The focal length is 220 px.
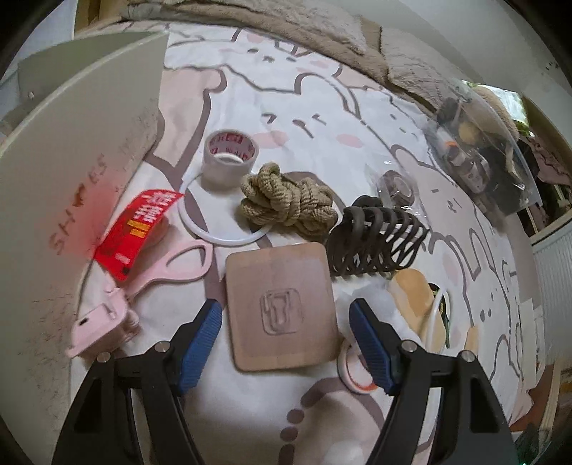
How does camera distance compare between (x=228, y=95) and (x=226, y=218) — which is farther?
(x=228, y=95)

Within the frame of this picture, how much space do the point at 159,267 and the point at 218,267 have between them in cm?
4.2

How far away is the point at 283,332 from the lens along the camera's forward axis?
0.121 meters

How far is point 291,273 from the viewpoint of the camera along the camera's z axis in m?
0.130

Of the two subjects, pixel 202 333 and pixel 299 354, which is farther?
pixel 299 354

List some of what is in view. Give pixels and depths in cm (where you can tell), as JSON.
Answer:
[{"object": "cartoon-print bedsheet", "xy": [321, 107], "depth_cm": 29.2}, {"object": "grey box", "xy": [72, 171]}, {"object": "white ring", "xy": [222, 229]}, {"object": "red printed card", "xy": [137, 233], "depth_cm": 10.9}, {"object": "square tan coaster", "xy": [282, 307], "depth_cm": 12.5}]

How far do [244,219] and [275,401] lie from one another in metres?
0.136

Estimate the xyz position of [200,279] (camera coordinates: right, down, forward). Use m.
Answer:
(-0.057, 0.023, 0.141)

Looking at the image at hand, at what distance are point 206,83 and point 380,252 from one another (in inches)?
12.17

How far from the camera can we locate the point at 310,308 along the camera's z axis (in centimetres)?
12.5

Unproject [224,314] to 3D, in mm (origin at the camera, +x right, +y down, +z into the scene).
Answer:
(-39, 45, 137)

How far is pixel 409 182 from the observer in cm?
23.8

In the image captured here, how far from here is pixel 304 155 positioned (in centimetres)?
22.5

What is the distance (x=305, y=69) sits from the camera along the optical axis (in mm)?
341

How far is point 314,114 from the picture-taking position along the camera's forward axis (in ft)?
0.904

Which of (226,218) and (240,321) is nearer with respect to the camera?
(240,321)

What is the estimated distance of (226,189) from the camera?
6.90 inches

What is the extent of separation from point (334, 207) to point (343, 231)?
0.059m
